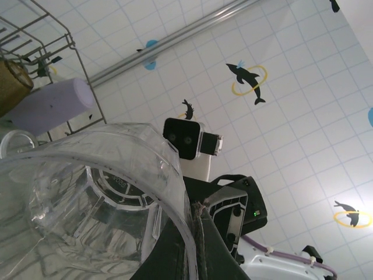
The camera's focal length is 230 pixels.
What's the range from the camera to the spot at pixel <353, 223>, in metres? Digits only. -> 0.740
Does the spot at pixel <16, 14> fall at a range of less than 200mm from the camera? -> No.
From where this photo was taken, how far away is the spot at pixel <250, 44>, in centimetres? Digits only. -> 80.6
